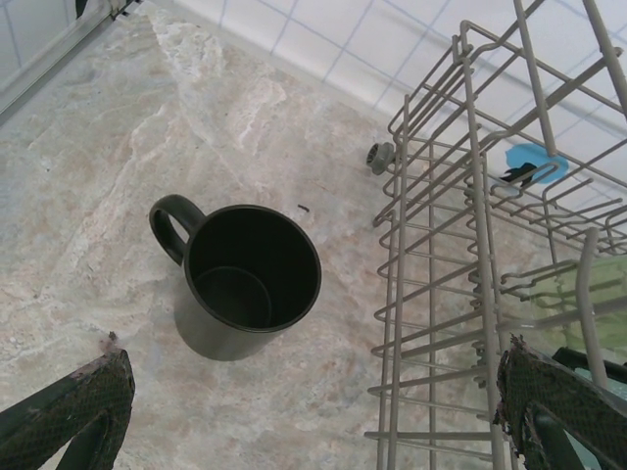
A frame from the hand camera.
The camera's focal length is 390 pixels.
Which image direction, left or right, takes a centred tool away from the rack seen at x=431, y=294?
left

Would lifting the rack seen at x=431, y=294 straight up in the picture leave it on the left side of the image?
no

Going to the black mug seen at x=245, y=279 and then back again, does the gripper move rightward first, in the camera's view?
no

